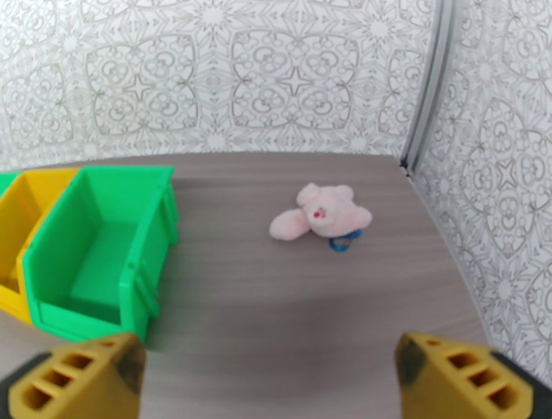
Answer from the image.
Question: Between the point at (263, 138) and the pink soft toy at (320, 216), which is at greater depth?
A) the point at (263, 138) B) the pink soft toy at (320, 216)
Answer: A)

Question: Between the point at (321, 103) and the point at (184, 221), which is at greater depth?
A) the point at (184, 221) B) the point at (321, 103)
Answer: B)

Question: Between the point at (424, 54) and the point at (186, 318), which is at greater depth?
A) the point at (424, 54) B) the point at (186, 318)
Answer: A)

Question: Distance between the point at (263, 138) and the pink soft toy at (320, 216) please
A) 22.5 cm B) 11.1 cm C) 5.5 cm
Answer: A)

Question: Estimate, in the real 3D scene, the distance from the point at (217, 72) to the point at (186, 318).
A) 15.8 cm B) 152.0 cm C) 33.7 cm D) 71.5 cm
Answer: C)

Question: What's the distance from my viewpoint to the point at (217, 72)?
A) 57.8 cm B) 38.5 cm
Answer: B)

